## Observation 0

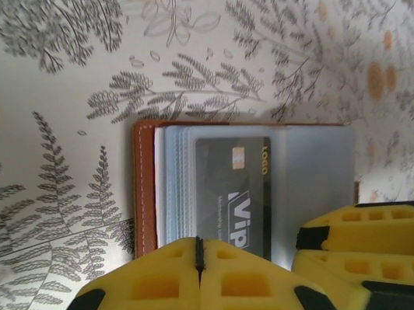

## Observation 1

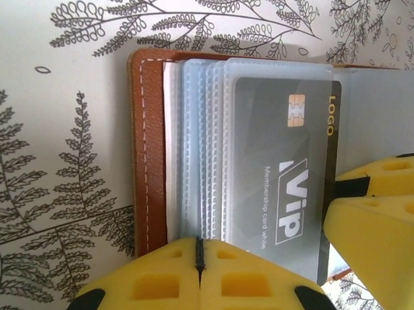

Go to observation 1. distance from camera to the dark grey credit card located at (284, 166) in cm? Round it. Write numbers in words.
Ten centimetres
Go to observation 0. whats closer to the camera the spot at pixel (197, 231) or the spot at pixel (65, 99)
The spot at pixel (65, 99)
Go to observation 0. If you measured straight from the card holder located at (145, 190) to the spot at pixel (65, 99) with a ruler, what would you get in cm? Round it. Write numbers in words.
Five centimetres
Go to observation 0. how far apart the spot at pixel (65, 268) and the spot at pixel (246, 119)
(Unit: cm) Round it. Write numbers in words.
Twelve centimetres
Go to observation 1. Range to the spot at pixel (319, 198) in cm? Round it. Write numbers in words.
Twelve centimetres
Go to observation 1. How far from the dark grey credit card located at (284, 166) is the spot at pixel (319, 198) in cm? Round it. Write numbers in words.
Three centimetres
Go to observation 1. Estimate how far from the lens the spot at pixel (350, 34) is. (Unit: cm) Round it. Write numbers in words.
Fifteen centimetres
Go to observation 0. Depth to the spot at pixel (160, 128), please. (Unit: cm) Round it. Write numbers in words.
Thirteen centimetres
